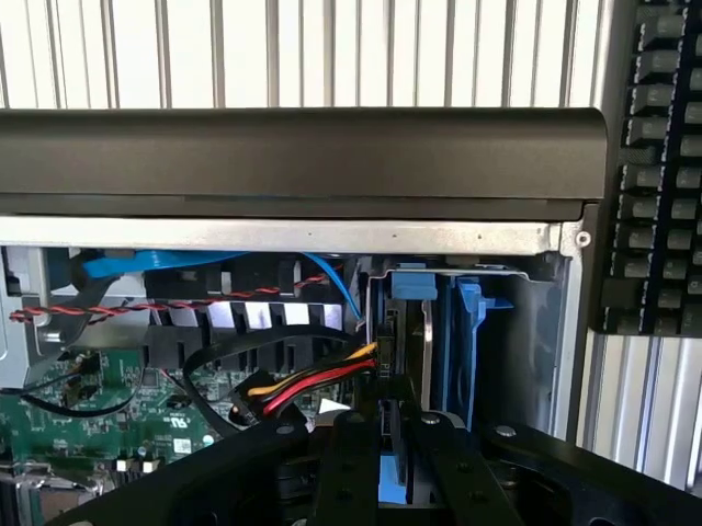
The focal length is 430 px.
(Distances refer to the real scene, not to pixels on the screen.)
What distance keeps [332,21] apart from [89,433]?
0.36 meters

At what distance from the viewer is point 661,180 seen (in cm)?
26.8

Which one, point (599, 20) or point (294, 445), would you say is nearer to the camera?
point (294, 445)

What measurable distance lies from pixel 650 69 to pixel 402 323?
0.23 meters

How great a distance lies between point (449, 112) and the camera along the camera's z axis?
143 mm

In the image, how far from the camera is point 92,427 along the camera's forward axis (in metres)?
0.34

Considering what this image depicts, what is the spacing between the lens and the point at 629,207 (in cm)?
27.4

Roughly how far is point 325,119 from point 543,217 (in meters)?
0.08

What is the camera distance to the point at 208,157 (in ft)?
0.47

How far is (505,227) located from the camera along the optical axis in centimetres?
14.2

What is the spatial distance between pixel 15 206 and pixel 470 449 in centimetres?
16.8

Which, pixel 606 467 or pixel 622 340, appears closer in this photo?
pixel 606 467

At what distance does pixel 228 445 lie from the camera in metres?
0.10

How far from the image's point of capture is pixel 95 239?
0.500ft

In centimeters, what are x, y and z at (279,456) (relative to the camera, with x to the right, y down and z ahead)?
(-1.6, 4.2, 9.6)

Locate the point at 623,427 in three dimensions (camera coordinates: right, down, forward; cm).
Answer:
(21.2, 12.5, 33.2)

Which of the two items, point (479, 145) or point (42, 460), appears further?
point (42, 460)
